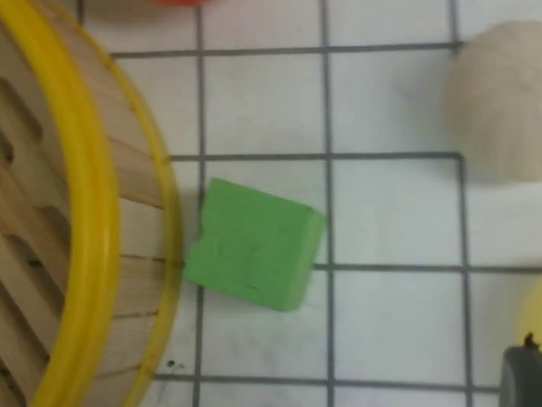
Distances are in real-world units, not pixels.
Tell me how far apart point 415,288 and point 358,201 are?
38 mm

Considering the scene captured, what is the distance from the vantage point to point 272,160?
262mm

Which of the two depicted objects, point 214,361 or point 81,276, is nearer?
point 81,276

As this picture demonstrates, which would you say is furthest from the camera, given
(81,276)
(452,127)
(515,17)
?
(515,17)

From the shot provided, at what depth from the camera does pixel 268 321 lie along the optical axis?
25.3cm

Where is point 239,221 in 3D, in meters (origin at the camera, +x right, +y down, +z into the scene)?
(-0.010, 0.006, 0.225)

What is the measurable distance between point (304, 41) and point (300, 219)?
81 millimetres

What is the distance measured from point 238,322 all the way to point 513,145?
0.378 feet

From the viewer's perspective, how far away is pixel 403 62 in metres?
0.258

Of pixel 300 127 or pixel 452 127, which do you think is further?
pixel 300 127

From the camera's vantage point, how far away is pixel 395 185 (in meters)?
0.251

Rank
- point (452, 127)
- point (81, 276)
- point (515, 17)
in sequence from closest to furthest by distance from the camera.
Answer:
point (81, 276), point (452, 127), point (515, 17)

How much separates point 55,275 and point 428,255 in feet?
0.419

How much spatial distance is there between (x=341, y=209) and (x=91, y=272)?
93 mm

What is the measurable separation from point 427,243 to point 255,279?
66 millimetres

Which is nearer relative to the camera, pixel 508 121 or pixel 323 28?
pixel 508 121

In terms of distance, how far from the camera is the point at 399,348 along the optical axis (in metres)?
0.241

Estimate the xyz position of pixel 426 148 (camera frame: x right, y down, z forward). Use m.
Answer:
(0.056, -0.020, 0.251)

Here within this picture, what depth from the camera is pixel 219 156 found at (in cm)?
26.7

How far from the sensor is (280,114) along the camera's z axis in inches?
10.43

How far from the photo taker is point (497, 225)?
0.240m

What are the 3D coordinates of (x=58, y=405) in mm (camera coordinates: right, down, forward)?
(-58, 56, 198)

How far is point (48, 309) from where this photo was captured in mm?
239
